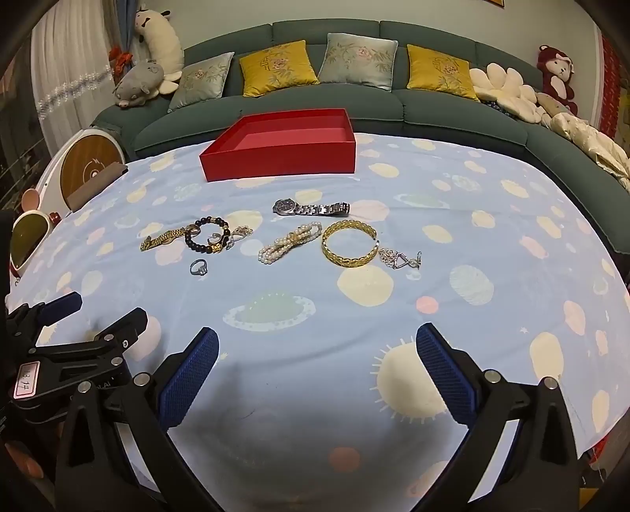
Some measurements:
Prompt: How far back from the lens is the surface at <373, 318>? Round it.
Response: Roughly 18 cm.

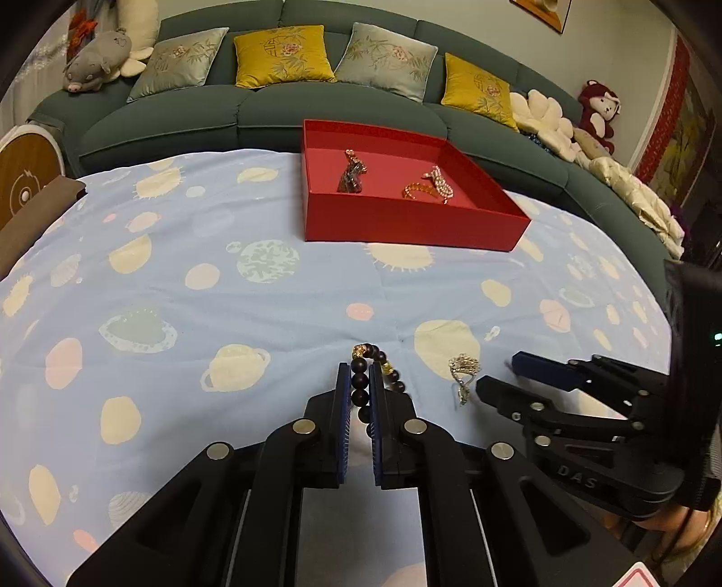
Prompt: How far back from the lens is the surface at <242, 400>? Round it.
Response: Roughly 14 cm.

